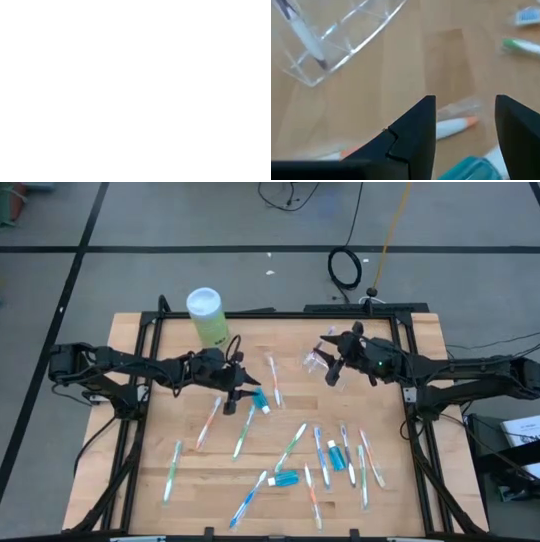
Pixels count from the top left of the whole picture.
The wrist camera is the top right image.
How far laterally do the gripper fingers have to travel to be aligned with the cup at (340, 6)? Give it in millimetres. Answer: It's 152 mm to the left.
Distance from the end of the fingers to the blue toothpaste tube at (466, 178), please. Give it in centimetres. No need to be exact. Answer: Approximately 10 cm.
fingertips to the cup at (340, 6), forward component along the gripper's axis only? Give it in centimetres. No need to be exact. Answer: About 28 cm along the axis.
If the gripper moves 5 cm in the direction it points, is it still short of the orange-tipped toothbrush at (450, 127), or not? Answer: Yes
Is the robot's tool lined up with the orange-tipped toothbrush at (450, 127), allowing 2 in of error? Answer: No
